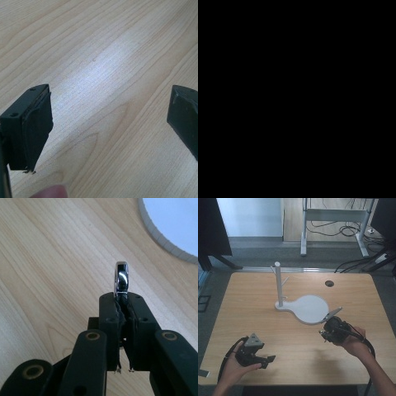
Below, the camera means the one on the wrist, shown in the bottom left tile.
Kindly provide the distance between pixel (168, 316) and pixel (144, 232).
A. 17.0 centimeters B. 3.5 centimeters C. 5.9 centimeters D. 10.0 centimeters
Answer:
D
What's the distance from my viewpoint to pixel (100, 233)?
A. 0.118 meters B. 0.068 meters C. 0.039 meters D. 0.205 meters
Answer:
D
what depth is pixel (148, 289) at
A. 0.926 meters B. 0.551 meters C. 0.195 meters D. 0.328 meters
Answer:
C
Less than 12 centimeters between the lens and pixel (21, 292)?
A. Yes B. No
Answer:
B
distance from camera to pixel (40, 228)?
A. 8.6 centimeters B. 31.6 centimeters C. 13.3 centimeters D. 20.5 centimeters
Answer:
D
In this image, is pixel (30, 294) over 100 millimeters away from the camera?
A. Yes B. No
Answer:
A
